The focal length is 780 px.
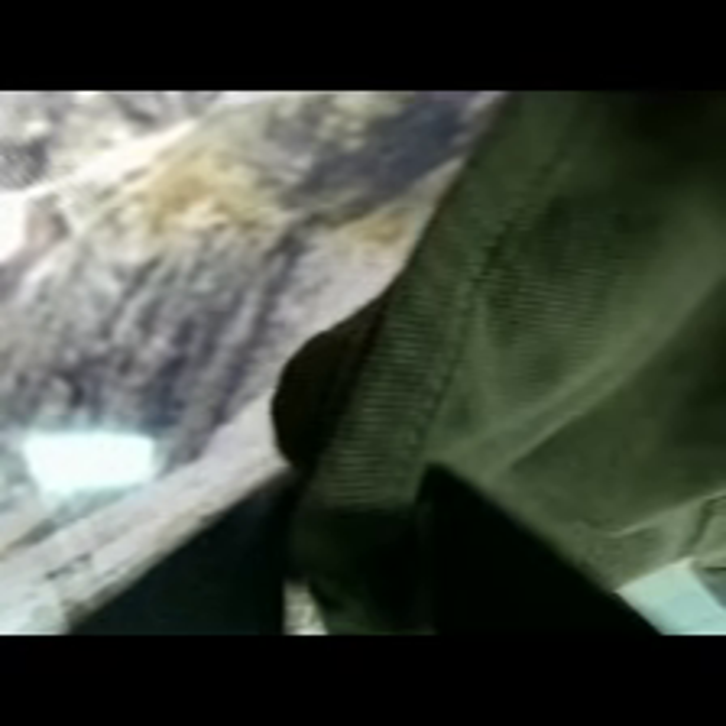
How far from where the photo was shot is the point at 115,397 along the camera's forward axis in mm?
160

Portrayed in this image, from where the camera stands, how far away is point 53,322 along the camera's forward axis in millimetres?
146

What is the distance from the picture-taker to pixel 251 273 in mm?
163

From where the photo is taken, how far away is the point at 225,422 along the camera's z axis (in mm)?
179

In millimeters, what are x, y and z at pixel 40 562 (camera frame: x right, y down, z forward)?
(-65, 41, 170)

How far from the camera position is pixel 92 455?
164mm

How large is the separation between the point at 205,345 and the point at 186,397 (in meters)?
0.013

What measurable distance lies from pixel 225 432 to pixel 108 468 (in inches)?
1.07

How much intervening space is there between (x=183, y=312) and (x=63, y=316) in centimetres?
2.4

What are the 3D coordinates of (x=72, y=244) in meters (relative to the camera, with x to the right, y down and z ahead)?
(-0.048, -0.024, 0.141)

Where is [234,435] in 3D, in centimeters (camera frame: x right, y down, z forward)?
(-2.4, 1.4, 18.2)

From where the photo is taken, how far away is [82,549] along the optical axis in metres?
0.175

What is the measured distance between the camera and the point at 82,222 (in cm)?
14.0

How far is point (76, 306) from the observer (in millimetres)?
146

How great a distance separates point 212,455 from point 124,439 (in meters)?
0.023

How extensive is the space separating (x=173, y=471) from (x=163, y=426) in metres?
0.013

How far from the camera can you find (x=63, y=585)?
0.579ft
